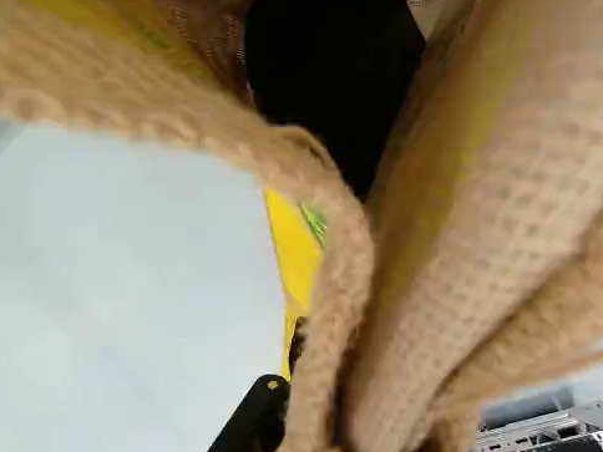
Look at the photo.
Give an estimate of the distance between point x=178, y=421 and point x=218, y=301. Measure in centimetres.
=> About 39.7 centimetres.
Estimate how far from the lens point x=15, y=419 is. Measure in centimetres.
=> Roughly 89.1 centimetres.
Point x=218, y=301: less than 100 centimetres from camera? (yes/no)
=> yes
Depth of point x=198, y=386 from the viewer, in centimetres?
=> Roughly 71.9 centimetres from the viewpoint.
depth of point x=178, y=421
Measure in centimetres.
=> It's 76.4 centimetres away.
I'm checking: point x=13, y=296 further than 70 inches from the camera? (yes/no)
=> no
